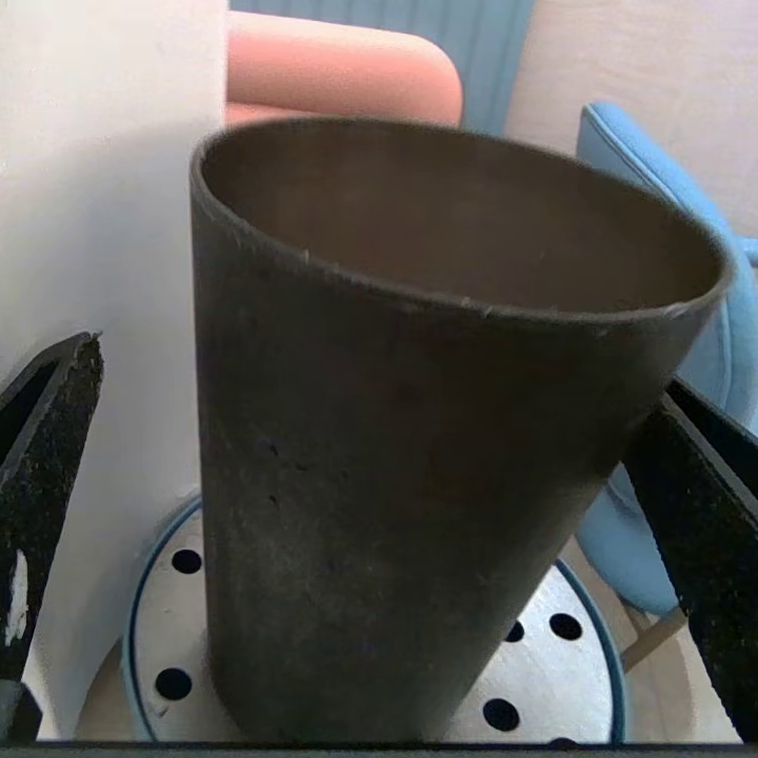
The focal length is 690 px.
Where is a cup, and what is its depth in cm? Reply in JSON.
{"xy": [415, 453], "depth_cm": 8.9}
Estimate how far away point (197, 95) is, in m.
0.149
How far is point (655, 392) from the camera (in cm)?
9.3
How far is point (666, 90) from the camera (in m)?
0.965
